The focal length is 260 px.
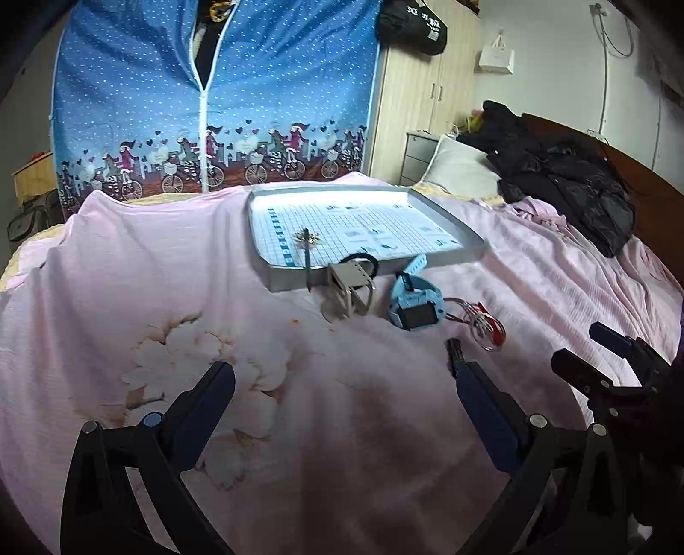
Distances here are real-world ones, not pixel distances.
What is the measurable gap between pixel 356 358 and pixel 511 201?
862mm

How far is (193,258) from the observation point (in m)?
0.294

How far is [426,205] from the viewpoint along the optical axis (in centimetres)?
51.5

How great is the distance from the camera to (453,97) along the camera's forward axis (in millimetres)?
1186

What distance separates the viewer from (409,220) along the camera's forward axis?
47.4cm

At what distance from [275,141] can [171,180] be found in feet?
1.525

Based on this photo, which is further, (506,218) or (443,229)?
(506,218)

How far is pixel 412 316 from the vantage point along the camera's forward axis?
24.8cm

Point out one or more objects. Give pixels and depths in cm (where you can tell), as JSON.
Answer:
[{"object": "black hair stick", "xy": [307, 258], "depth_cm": 29.7}, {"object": "grey tray", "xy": [445, 257], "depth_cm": 35.4}, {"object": "black hair tie", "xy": [364, 256]}, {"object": "light blue watch", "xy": [415, 304], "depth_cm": 24.1}]

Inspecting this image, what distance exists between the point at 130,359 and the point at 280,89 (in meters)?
1.082

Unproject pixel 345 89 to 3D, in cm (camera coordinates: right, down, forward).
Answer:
(0.8, -88.2, 92.6)

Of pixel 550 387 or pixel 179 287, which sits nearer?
pixel 550 387

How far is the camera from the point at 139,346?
0.560ft

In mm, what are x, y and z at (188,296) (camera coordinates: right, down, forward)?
(-160, 9, 239)

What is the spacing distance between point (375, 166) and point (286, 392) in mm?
1389

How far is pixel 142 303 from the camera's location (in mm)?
211

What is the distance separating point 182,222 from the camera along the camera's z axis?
0.365m

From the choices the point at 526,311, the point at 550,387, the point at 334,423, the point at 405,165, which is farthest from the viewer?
the point at 405,165
